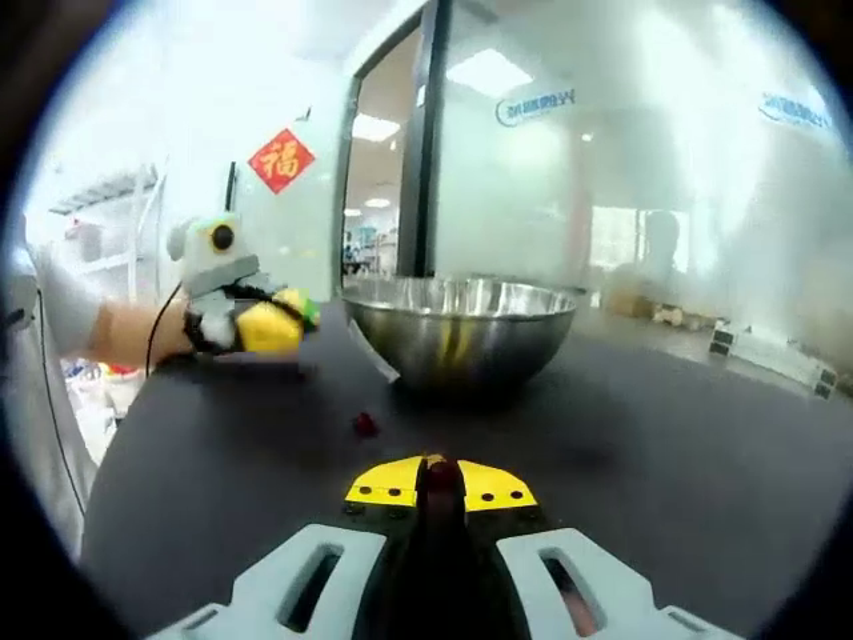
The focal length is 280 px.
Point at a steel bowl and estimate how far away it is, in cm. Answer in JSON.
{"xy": [461, 324], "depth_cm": 15.9}
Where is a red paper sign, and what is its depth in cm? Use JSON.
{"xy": [281, 160], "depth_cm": 133.9}
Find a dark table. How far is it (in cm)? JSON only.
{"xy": [667, 440], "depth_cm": 15.8}
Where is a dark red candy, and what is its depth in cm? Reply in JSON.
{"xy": [439, 474], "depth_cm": 10.7}
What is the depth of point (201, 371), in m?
0.232
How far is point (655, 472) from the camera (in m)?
0.127
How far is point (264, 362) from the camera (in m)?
0.285
